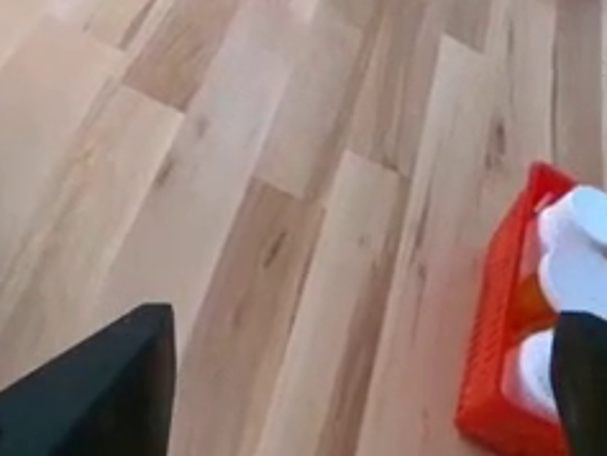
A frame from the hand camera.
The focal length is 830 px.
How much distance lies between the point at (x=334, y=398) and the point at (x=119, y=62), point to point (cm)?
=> 20.7 cm
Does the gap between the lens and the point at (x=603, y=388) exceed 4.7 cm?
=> yes
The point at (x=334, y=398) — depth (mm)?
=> 381 mm
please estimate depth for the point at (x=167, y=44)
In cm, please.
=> 45.9 cm
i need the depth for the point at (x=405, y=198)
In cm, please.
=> 46.9 cm
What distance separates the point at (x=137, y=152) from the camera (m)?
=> 0.411 m
